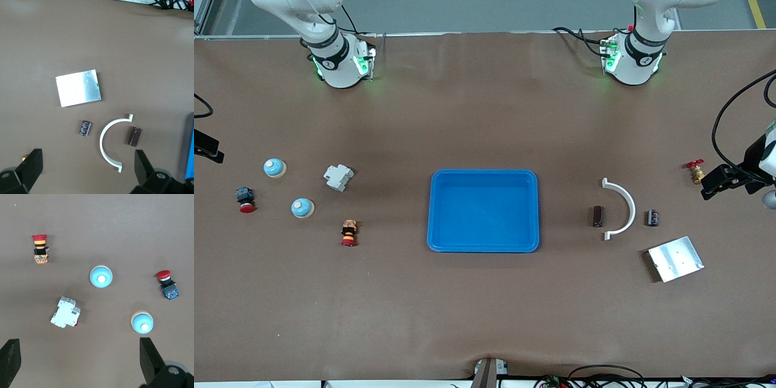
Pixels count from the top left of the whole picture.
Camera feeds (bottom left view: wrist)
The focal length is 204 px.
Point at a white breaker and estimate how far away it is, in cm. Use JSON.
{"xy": [66, 312], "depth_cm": 56.6}
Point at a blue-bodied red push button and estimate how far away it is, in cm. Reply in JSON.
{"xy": [168, 284], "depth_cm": 56.1}
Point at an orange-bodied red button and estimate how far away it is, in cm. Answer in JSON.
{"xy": [40, 249], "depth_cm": 54.4}
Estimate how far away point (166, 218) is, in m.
0.553
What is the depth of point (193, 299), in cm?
59.3
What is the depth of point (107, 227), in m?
0.560
